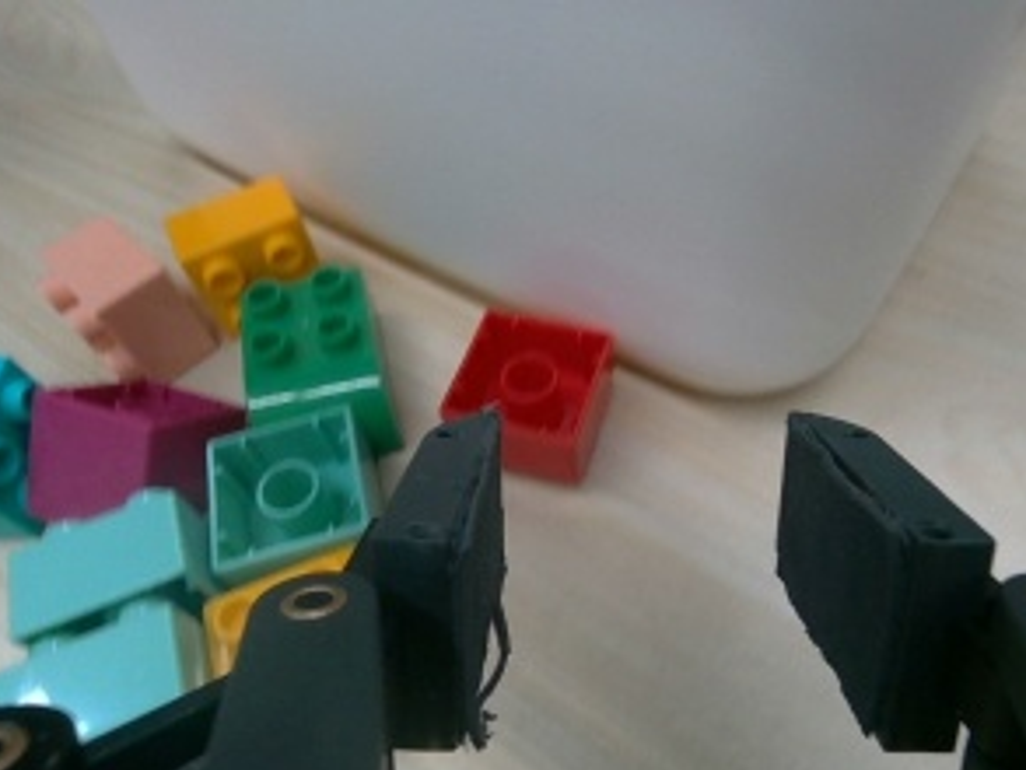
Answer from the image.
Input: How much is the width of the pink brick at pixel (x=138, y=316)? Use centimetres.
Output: 2.4cm
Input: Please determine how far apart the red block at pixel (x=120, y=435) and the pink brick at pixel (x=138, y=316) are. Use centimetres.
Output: 4.0cm
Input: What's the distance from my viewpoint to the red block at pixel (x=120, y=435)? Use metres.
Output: 0.160m
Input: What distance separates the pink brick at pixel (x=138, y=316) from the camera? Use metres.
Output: 0.185m
